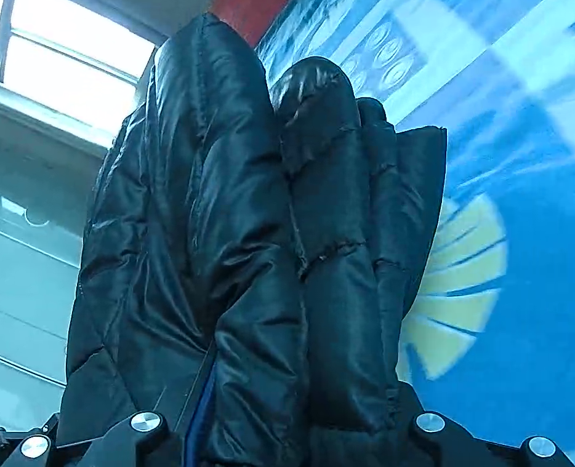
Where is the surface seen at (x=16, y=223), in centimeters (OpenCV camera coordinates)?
(-168.1, -9.3, 191.1)

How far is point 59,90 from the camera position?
1956 millimetres

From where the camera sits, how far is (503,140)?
0.161 m

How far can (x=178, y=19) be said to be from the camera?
1456 millimetres

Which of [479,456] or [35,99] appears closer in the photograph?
[479,456]

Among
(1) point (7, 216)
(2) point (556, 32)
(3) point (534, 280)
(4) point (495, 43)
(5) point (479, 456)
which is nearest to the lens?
(5) point (479, 456)

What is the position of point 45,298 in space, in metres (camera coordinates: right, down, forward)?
(-1.383, 0.345, 1.821)

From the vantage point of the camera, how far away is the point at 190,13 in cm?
144.5

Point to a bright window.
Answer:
(44, 32)

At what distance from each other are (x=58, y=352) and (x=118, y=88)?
156.7cm

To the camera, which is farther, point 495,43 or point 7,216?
point 7,216

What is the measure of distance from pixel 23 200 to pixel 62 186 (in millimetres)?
305

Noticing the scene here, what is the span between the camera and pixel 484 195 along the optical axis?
0.528ft

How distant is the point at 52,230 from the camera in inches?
80.63

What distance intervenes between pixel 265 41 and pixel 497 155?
3.411ft

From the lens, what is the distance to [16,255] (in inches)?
71.77

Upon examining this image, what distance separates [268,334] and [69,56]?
239.5cm

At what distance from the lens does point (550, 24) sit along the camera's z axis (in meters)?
0.147
